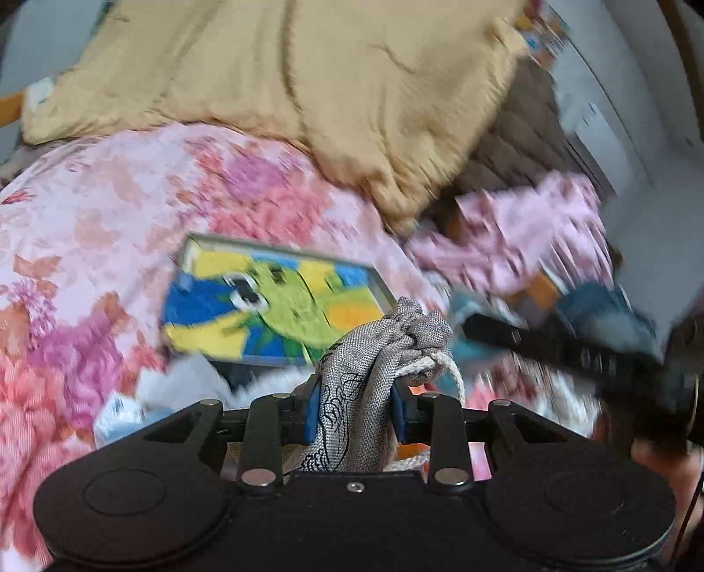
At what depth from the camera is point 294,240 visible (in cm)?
62.2

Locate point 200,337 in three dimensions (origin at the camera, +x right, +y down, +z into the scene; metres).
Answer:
(-0.185, 0.040, 0.359)

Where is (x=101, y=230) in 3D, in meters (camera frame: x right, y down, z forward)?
(-0.340, -0.098, 0.336)

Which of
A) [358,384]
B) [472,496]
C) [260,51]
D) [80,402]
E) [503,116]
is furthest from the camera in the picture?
[503,116]

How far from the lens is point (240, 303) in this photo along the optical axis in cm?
44.5

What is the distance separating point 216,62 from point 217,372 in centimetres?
72.1

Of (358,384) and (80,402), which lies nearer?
(358,384)

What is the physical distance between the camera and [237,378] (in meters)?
0.316

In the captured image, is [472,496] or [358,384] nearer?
[472,496]

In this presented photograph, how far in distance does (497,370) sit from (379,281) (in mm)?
265

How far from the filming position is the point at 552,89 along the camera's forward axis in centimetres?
72.9

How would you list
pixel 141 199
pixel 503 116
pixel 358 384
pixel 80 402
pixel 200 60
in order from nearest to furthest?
pixel 358 384 < pixel 80 402 < pixel 141 199 < pixel 200 60 < pixel 503 116

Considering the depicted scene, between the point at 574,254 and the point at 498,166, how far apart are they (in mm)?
304

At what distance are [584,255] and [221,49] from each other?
1.015 metres

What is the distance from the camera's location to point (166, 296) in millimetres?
372

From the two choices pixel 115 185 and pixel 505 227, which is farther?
pixel 505 227

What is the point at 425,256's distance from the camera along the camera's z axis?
70.5cm

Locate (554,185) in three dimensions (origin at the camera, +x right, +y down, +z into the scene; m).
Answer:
(0.542, -0.324, 0.743)

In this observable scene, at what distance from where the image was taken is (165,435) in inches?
2.97

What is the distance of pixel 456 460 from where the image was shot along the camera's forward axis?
0.218ft

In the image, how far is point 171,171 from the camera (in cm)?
50.2

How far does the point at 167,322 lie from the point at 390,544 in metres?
0.346

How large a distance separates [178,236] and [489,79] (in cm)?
82.3
